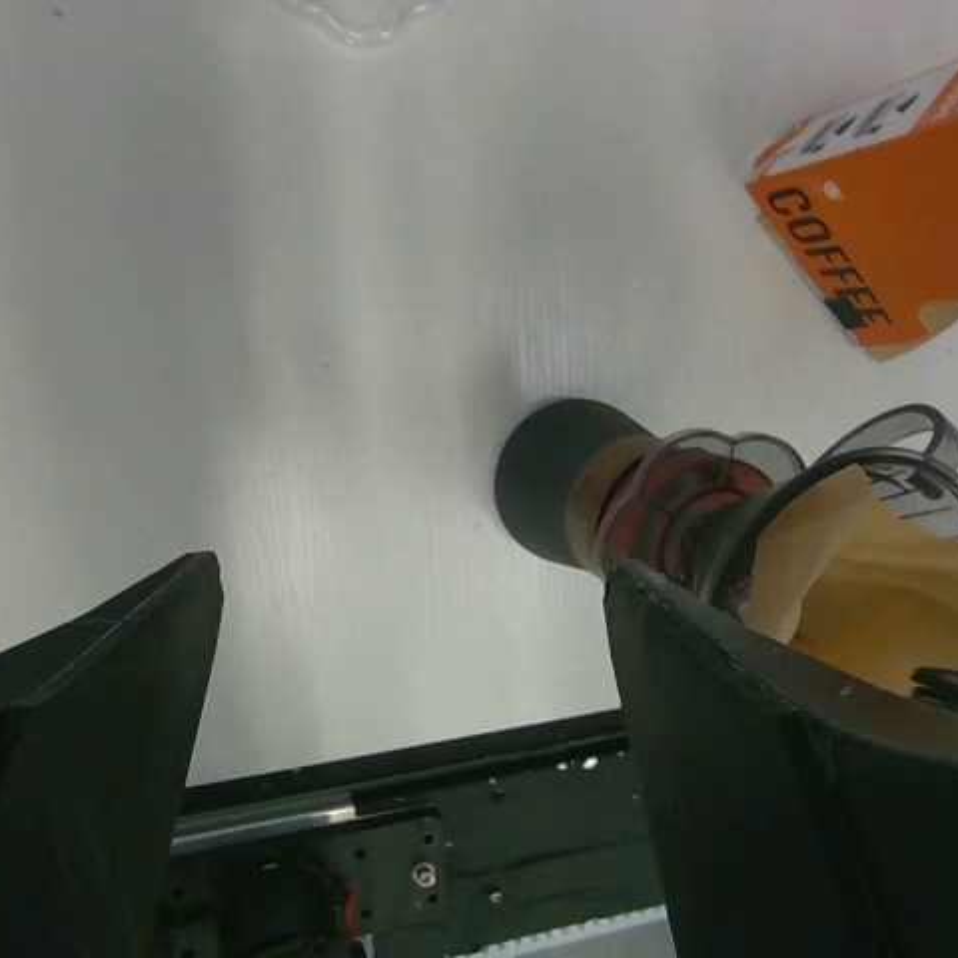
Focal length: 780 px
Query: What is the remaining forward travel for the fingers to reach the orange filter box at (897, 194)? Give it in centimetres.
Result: 24.7
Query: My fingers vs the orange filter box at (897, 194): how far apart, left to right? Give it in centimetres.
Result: 22.2 right
